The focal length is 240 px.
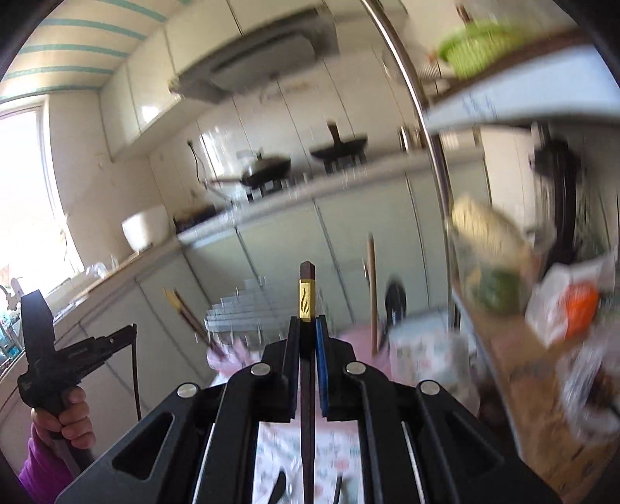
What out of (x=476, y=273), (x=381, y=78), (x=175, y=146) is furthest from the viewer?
(x=175, y=146)

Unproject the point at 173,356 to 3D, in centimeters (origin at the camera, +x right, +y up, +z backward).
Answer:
(-64.9, -43.8, -95.0)

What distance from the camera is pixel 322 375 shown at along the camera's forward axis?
0.08 metres

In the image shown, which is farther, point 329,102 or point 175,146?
point 175,146

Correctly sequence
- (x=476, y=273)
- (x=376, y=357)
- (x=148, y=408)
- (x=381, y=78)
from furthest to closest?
(x=381, y=78)
(x=148, y=408)
(x=476, y=273)
(x=376, y=357)

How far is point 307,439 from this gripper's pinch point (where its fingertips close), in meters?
0.06

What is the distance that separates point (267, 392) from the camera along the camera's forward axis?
0.242 ft

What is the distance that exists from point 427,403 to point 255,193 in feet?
4.38

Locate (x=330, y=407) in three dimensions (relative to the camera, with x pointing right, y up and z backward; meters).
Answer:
(0.007, -0.046, -0.067)

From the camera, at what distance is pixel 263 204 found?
1000mm

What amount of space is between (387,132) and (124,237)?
1.86 meters

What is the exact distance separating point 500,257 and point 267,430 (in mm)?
535

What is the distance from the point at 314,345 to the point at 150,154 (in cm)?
217.6

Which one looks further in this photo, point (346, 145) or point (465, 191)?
point (346, 145)

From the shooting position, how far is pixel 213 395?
2.82 inches

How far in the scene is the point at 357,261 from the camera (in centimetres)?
104.5

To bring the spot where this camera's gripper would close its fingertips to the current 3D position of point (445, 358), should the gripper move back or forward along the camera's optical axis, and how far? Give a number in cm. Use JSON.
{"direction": "forward", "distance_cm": 21.4}

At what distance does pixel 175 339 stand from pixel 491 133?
64.84 inches

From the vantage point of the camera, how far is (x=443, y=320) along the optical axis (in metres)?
1.04

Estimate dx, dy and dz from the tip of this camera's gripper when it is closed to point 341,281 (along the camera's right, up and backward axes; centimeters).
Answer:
(14.9, -4.4, -97.5)

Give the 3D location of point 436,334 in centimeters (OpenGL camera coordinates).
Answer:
(24.7, -13.6, -40.3)

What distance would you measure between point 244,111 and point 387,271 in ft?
4.44

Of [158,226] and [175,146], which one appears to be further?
[175,146]

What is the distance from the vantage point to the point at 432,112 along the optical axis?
321 mm

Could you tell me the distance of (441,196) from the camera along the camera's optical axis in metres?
0.45

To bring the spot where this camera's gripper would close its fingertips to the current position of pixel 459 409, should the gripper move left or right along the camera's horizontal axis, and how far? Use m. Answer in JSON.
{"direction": "right", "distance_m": 0.048}

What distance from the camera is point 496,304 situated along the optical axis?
34.1 cm
